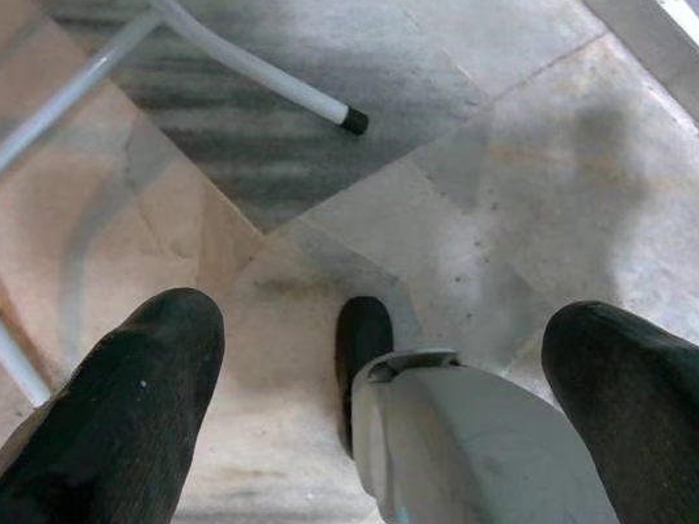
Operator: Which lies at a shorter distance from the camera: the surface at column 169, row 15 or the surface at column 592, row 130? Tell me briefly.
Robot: The surface at column 169, row 15 is closest.
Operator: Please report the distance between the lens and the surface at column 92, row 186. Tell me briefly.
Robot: I'd estimate 25.3 inches.
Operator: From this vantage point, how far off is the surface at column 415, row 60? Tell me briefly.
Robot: Roughly 26.2 inches from the viewpoint.
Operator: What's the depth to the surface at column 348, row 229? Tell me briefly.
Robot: I'd say 25.7 inches.
